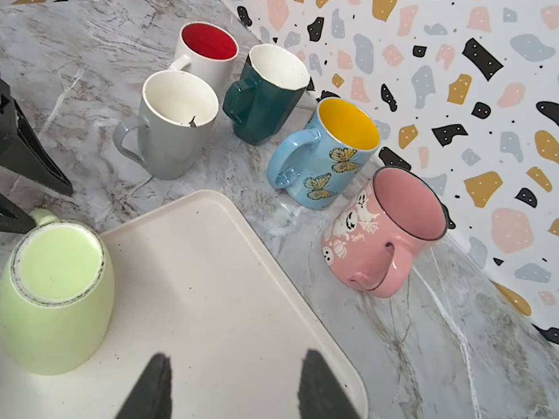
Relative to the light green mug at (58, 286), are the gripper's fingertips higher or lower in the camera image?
In the camera image, the gripper's fingertips appear lower than the light green mug at (58, 286).

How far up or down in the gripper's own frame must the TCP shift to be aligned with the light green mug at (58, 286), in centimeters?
Go 9.2 centimeters down.

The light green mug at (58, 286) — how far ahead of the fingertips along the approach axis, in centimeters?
12.1 centimeters along the approach axis.

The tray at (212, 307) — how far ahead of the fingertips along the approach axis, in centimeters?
21.0 centimeters along the approach axis.

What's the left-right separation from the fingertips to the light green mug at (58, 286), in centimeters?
I'd say 11.1 centimeters to the left.

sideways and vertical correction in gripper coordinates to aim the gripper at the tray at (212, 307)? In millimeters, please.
Move 20 millimeters to the left and 207 millimeters down.

